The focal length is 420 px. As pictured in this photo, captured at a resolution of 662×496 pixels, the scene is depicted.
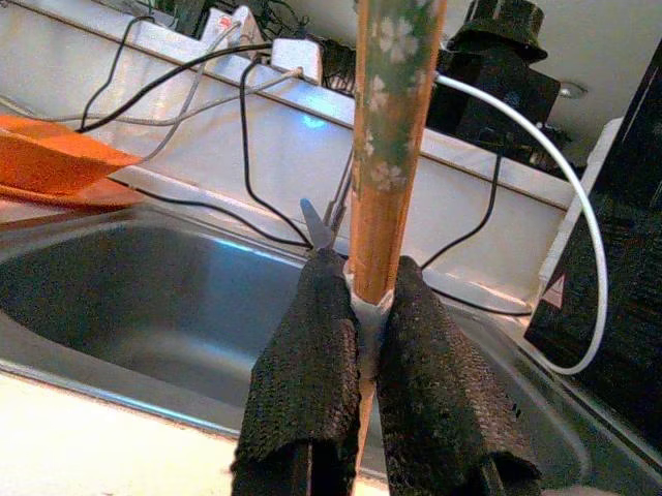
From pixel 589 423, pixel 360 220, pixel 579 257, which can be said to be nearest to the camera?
pixel 360 220

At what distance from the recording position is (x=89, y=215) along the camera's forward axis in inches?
16.61

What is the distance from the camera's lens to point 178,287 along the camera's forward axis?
20.81 inches

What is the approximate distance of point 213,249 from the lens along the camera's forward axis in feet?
1.769

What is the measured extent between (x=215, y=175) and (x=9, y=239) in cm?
33.5

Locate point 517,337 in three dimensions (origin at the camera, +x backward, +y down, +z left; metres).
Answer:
(-0.559, 0.130, -0.254)

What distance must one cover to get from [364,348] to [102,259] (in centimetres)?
42.2

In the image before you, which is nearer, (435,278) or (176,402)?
(176,402)

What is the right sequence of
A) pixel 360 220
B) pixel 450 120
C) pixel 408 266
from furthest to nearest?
pixel 450 120, pixel 408 266, pixel 360 220

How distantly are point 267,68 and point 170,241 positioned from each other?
0.271 m

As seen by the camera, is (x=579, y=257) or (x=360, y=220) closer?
(x=360, y=220)

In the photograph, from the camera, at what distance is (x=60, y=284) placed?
0.359 m

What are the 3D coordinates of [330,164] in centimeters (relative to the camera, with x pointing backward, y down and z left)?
(-61.7, -11.6, 0.1)

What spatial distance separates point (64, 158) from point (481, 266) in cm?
57.3

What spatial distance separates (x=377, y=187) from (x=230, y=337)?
531 mm

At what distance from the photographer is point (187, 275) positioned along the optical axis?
53.1 centimetres

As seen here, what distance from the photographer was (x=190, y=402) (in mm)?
183

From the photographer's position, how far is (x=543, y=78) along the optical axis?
65.4 cm

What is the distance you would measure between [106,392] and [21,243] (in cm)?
20.1

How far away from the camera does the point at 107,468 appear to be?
14.0 centimetres

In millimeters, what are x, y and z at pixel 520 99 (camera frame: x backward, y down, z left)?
(-654, -227, -302)

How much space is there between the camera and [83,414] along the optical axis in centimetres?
15.8

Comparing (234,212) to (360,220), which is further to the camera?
(234,212)
